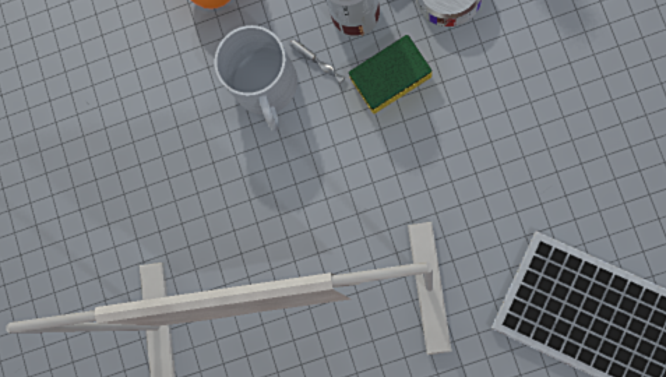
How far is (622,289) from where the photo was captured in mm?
901

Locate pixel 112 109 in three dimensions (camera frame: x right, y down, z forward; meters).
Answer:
(-0.293, -0.104, 1.041)

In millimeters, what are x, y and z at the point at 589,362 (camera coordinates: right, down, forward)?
(301, 204, 891)

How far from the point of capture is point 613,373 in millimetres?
885

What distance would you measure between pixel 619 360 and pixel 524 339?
0.110 m

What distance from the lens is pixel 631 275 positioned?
2.969ft

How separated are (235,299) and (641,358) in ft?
1.724

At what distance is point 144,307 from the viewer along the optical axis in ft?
2.031

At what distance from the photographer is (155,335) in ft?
3.176

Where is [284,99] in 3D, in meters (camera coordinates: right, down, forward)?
(-0.062, -0.112, 0.990)

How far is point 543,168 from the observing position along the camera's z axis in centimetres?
95.4

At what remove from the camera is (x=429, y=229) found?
3.107 feet

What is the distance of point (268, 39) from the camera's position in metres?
0.973

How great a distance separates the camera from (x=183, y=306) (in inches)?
24.29
